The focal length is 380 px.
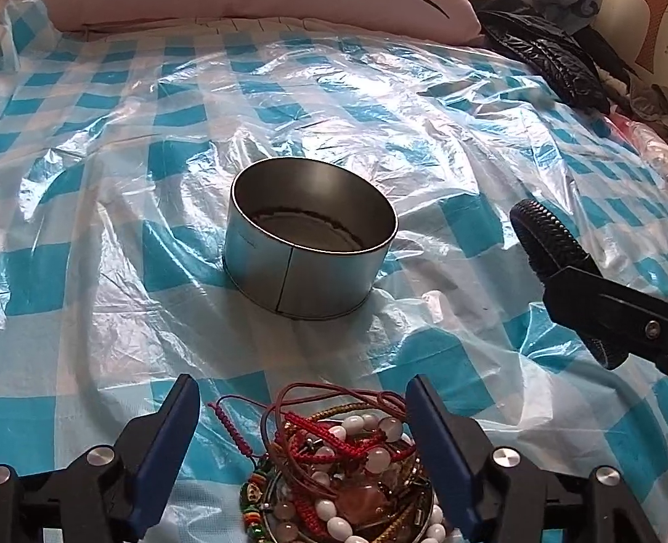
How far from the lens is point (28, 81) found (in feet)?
1.237

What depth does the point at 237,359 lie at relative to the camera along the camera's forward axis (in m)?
0.177

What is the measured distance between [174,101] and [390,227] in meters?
0.327

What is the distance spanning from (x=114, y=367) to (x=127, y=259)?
0.074 meters

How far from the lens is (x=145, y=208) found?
9.03 inches

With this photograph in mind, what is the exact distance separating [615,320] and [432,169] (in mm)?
266

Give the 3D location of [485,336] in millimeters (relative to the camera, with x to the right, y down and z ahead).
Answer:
(98, 41, 229)

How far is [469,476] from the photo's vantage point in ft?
0.235

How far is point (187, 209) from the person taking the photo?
24.3 centimetres

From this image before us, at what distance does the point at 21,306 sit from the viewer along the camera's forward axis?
6.32 inches

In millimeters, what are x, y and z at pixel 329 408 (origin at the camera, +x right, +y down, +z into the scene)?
(-1, 65, 171)

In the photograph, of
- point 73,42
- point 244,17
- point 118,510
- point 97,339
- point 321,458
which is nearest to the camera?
point 118,510

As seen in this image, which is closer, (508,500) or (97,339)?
(508,500)

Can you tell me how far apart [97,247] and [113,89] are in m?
0.361

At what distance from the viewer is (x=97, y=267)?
0.613ft

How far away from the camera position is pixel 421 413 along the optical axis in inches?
3.98

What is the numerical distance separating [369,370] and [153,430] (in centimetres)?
12.8

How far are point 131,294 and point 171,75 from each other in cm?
42.9

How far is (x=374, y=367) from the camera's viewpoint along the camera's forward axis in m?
0.193

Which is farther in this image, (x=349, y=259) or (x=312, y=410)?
(x=349, y=259)

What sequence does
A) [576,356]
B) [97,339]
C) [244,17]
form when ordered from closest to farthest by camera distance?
[97,339] → [576,356] → [244,17]

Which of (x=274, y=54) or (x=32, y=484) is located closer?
(x=32, y=484)

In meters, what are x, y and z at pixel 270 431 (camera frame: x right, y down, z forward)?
(-0.027, 0.070, 0.156)
